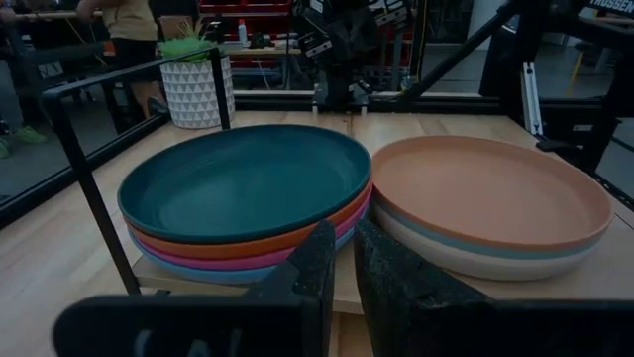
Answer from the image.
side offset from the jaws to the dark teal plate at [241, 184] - Left by 8.7 centimetres
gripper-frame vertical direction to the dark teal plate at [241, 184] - Down
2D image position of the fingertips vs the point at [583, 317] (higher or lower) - Higher
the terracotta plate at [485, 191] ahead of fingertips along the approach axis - 19.5 centimetres
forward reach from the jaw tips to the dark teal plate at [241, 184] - 19.7 centimetres
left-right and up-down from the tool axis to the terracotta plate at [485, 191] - Right by 15.2 centimetres / down by 6.1 centimetres
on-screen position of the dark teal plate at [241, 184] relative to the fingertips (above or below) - Above
